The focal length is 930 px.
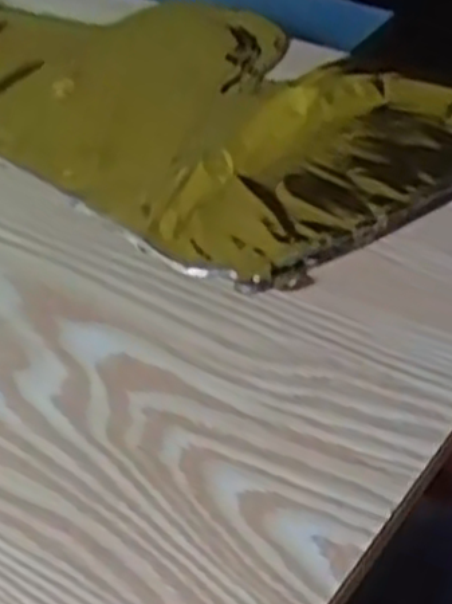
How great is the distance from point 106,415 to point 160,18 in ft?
1.164

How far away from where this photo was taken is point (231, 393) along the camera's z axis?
38.7cm

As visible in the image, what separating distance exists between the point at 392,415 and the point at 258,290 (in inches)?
3.78

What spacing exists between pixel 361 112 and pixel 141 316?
191mm

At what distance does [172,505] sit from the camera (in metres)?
0.344

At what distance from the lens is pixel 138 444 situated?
36.8cm

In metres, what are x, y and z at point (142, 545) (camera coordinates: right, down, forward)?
(-0.030, 0.089, 0.331)

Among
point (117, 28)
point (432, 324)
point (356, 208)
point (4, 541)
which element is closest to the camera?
point (4, 541)

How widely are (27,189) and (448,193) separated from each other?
0.224m

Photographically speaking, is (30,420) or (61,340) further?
(61,340)

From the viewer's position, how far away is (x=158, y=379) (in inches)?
15.58

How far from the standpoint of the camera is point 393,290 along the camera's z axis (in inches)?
16.83

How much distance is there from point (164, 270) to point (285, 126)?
0.127 meters

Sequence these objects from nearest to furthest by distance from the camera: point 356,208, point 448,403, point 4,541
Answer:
1. point 4,541
2. point 448,403
3. point 356,208

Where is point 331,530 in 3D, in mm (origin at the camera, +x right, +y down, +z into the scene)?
(38, 83, 330)

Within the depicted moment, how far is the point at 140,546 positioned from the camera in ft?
1.084

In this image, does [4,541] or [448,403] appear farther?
[448,403]

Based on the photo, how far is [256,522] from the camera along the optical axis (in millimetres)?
335

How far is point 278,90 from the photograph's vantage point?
0.567 meters

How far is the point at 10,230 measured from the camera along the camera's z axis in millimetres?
488

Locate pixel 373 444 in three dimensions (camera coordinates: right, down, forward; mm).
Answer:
(58, 56, 359)

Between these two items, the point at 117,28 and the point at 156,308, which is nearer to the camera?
the point at 156,308

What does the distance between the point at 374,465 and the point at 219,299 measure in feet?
0.391
